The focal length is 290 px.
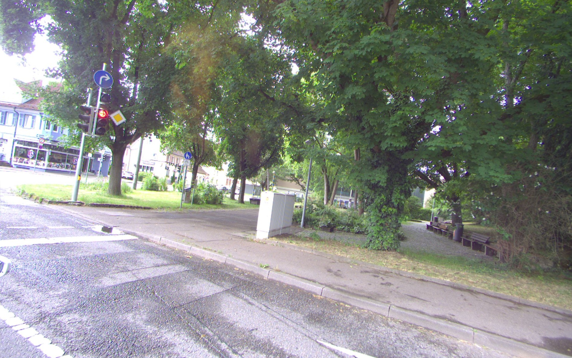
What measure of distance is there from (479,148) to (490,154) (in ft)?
1.52

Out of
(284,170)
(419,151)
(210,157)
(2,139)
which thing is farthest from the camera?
(284,170)

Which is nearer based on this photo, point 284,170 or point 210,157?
point 210,157

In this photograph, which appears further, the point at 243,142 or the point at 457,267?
the point at 243,142

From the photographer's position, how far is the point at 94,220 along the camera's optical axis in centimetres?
819

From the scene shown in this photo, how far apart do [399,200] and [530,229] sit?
313cm

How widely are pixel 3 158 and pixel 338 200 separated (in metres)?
58.0

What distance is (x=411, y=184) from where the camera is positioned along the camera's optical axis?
331 inches

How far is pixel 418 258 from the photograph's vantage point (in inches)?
335

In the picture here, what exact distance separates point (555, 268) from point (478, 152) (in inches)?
227

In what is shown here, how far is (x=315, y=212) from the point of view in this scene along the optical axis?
1622cm

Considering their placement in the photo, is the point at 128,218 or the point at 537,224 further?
the point at 128,218

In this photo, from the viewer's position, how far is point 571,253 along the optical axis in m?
8.79

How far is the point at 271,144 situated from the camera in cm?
2895

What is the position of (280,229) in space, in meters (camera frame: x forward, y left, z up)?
(9.25, 0.22, -1.27)

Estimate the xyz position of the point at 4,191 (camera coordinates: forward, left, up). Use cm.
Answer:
(1227, 1179, -16)

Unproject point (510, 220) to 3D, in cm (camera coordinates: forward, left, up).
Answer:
(794, -604, -88)

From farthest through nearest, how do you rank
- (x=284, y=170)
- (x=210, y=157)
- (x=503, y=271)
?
(x=284, y=170), (x=210, y=157), (x=503, y=271)

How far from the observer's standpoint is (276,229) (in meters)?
8.85

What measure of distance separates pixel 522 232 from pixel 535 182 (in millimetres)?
1200

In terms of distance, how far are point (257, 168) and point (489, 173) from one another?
22.1m

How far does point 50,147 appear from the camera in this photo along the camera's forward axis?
3670 cm

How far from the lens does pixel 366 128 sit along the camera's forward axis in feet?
24.2
